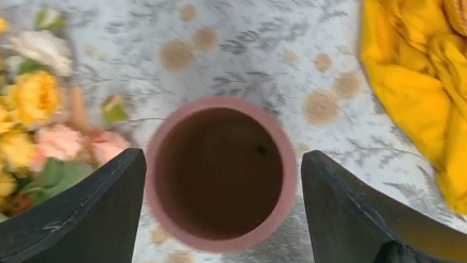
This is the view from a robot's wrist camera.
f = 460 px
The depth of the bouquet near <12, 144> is 48.9 centimetres.
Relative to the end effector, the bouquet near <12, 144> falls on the left.
